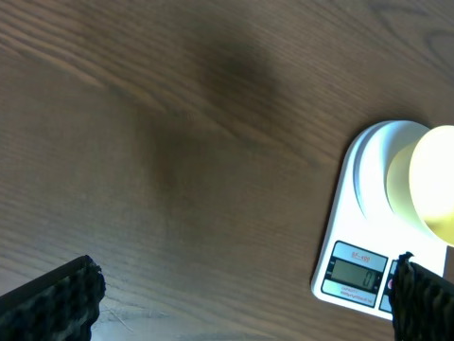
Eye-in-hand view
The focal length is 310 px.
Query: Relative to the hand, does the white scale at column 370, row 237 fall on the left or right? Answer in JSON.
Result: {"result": "right"}
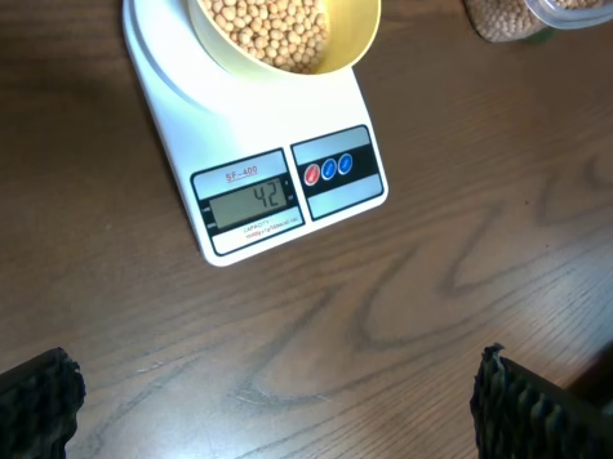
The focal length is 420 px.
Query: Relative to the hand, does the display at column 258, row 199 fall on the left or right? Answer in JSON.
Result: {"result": "left"}
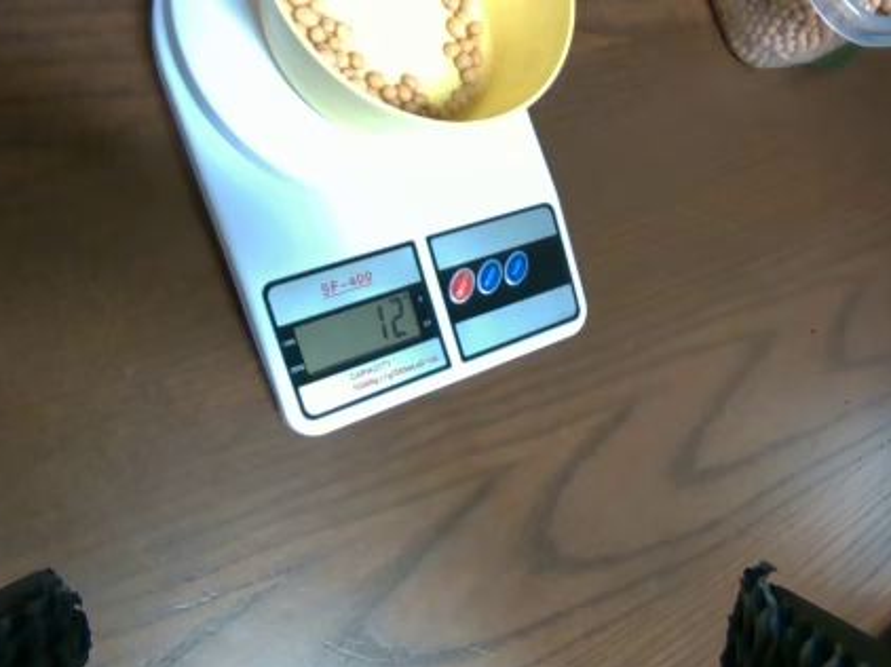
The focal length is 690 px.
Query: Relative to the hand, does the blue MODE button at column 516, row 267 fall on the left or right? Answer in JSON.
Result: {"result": "right"}
